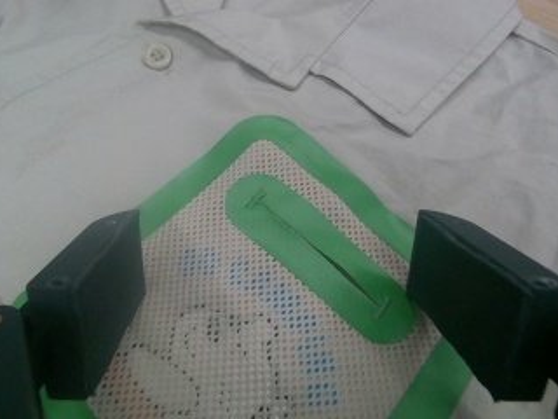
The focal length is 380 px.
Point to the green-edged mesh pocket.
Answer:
(286, 262)

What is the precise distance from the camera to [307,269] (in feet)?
0.334

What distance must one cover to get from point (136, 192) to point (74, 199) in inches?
0.72

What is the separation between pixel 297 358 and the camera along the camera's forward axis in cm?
9.1

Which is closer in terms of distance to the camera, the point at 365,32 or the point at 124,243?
the point at 124,243

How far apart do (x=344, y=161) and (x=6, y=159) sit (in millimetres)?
104

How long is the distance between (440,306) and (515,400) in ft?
0.063

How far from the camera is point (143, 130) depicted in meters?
0.121

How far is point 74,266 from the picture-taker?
2.42 inches

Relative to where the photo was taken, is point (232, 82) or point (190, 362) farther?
point (232, 82)

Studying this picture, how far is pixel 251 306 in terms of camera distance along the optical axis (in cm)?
9.6

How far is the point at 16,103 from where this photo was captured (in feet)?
0.381

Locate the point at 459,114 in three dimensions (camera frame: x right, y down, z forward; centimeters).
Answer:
(6.0, -3.2, 13.1)

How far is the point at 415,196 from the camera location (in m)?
0.116

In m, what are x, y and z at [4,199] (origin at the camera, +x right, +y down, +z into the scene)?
(-0.080, -0.003, 0.104)

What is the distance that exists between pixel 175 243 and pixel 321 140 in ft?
0.182

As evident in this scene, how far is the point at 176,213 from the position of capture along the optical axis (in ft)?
0.355

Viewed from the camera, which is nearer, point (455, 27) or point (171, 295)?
point (171, 295)
